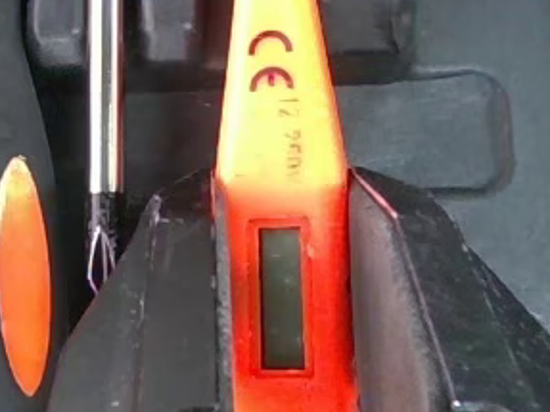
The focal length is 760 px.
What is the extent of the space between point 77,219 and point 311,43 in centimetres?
4.1

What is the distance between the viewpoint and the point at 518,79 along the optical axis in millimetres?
122

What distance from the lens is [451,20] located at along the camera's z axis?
0.121m

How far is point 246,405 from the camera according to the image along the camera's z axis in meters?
0.089

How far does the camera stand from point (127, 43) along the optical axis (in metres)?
0.106

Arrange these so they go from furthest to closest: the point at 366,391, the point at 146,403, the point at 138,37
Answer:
the point at 138,37, the point at 366,391, the point at 146,403

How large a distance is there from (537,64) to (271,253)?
5.9 cm

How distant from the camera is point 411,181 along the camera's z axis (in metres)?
0.119

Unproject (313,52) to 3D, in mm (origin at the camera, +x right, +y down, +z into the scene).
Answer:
(5, -19, 95)

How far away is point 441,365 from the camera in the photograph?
6.5cm

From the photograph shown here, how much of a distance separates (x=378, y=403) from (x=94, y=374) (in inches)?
1.21

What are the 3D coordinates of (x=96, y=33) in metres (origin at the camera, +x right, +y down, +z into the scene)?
(-0.025, -0.024, 0.103)

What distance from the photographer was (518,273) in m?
0.120

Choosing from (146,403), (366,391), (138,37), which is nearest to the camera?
(146,403)

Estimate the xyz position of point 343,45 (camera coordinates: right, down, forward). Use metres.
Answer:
(0.010, -0.023, 0.108)

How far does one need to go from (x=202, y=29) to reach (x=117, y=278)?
45mm

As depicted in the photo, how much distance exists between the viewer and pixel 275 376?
0.294 feet

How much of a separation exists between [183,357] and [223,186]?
1.24 inches

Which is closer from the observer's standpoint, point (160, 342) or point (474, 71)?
point (160, 342)

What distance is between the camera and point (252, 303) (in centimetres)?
9.0

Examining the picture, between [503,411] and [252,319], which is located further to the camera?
[252,319]

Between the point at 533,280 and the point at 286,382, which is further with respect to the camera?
the point at 533,280
